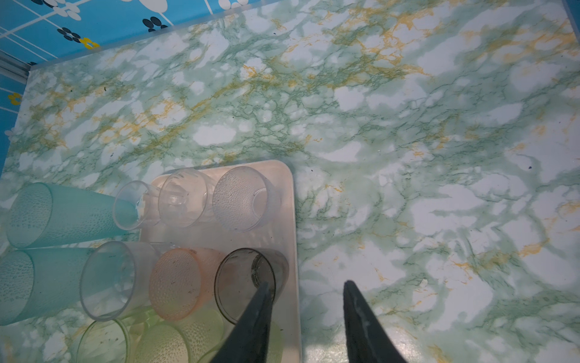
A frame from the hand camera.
The distance from the camera to the tray near (290, 220) is 11.8 inches.
Along the camera's viewing axis, pixel (252, 285) is 11.2 inches out.
Pixel (262, 244) and the tray near (290, 220) sit about 2.1 inches from each other.
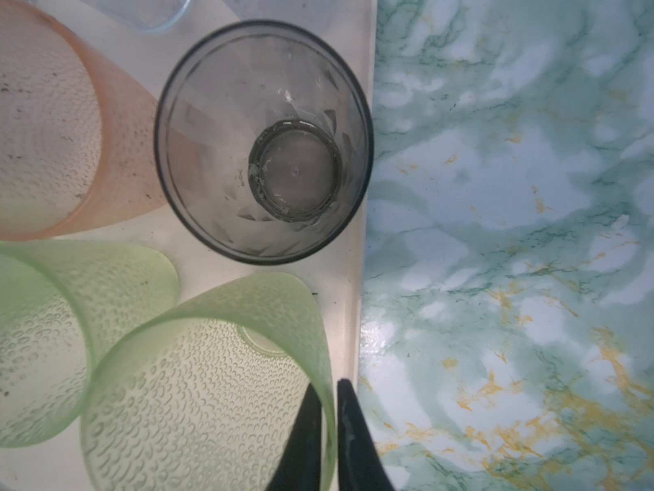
The distance from the camera to the tray near (347, 276) is 6.8 inches.
Along the camera's viewing axis, the smoky grey tumbler near (266, 140) is 6.3 inches out.
Pixel (415, 375) and the smoky grey tumbler near (266, 140) sit about 6.7 inches from each other.
